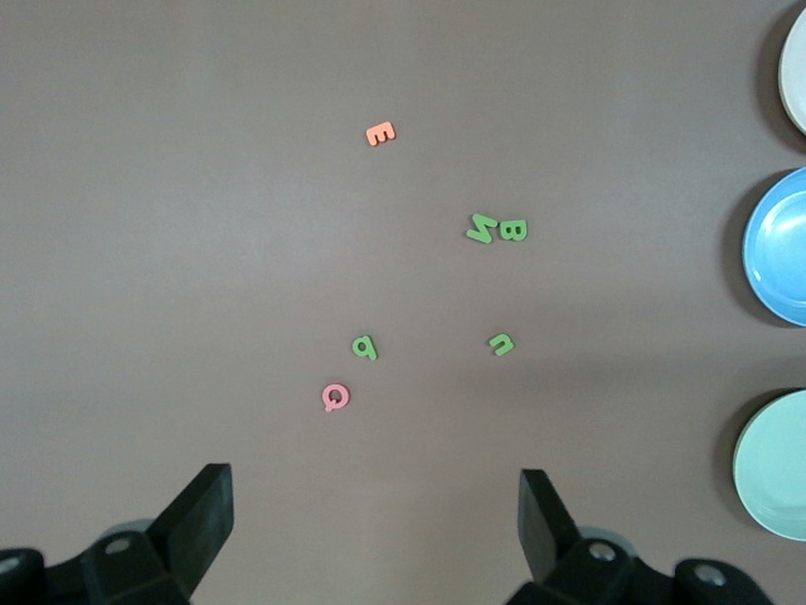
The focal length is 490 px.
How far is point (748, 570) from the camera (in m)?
0.643
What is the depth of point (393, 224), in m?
0.610
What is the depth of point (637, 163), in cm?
59.7
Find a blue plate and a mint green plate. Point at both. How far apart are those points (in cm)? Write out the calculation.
Blue plate: at (776, 227), depth ≈ 59.3 cm
Mint green plate: at (771, 448), depth ≈ 61.9 cm
Gap in the image plane ≈ 27.8 cm
Depth gap = 61.9 - 59.3 = 2.6 cm
Straight-line distance = √(gap in the image plane² + depth gap²) = √(27.8² + 2.6²) = 27.9 cm
